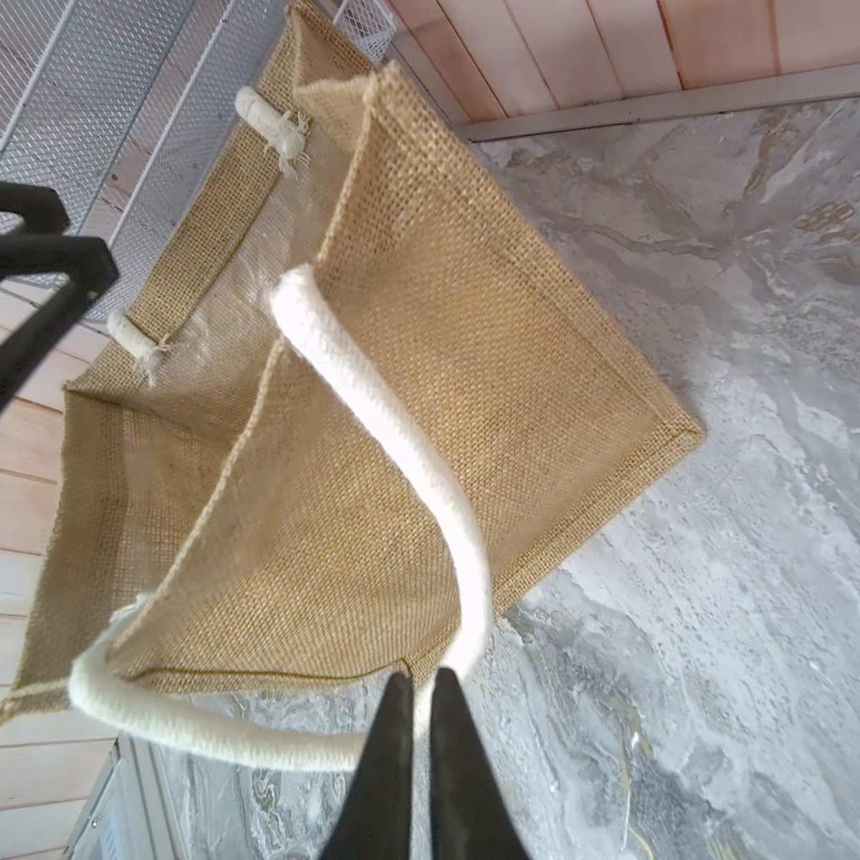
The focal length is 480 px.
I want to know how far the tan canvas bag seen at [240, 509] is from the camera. Along the camera's viewing axis, the tan canvas bag is 16.0 cm out.
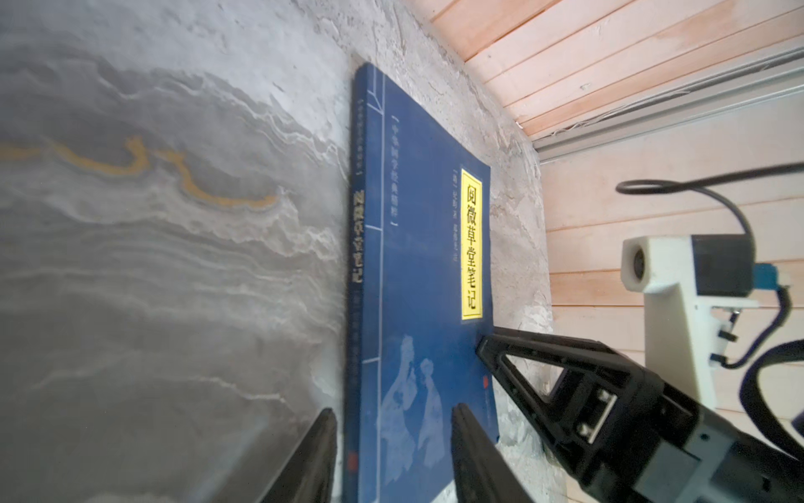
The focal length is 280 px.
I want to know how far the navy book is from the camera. Along the camera's viewing axis, the navy book is 14.3 cm out.
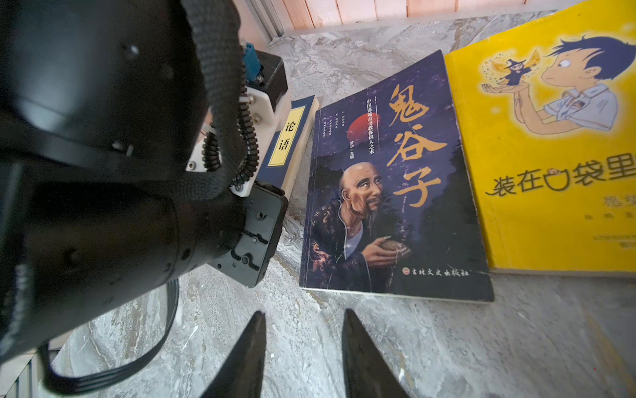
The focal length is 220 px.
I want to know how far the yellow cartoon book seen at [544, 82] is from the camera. Along the camera's viewing axis, the yellow cartoon book is 18.2 cm out.
